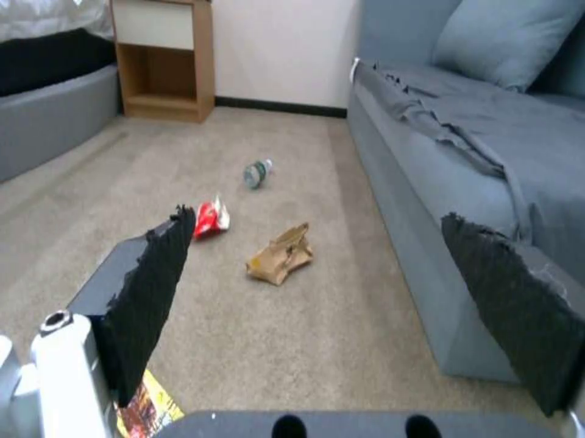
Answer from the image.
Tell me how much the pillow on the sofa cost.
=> Can't tell from the photo.
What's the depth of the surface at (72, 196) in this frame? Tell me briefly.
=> 37 inches.
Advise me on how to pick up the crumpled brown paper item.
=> Grip it gently around its middle, since thin paper can crush or tear easily.
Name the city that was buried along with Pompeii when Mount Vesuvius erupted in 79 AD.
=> Herculaneum was also buried by the eruption of Mount Vesuvius in 79 AD.
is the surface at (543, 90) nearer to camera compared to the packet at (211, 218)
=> No.
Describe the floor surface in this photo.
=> The floor is covered in beige carpet.
